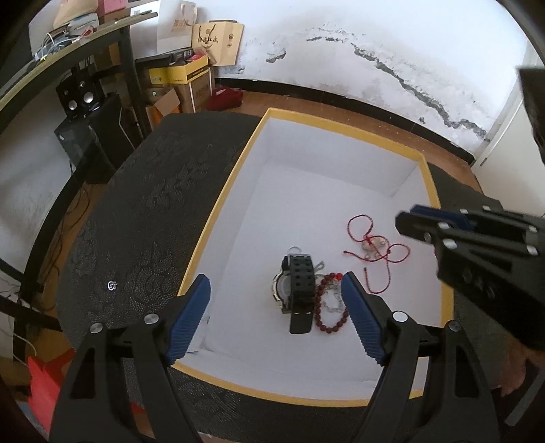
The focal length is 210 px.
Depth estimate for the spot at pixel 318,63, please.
111.2 centimeters.

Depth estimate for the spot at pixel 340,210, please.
30.5 centimeters.

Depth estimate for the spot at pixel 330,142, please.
27.7 centimeters.

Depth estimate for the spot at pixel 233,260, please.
25.2 centimeters.

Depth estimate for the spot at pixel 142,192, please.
29.6 centimeters.

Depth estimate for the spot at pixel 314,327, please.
21.8 centimeters.

